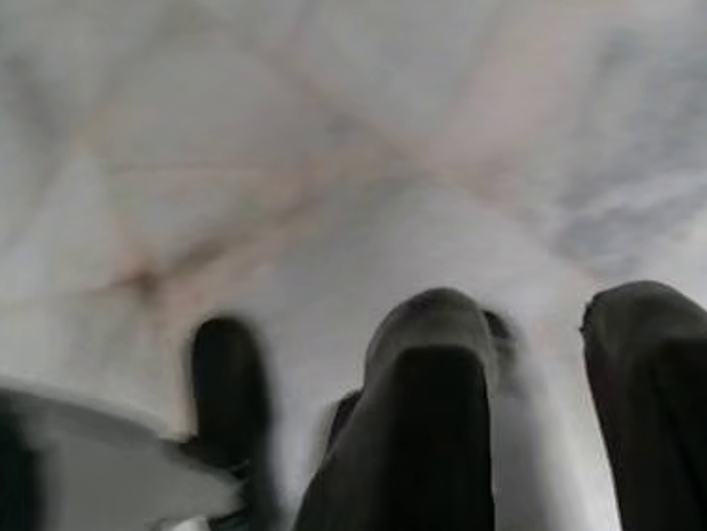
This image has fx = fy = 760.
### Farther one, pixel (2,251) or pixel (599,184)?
Pixel (2,251).

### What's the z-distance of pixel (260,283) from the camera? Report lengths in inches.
Approximately 26.3 inches.

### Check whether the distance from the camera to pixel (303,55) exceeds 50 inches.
No.

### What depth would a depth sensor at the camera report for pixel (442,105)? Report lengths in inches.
Approximately 25.0 inches.

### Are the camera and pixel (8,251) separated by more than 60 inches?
No.

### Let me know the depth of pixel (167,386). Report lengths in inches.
Approximately 27.1 inches.

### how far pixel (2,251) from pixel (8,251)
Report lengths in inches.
Approximately 0.2 inches.

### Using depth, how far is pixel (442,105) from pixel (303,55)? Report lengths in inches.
Approximately 5.0 inches.

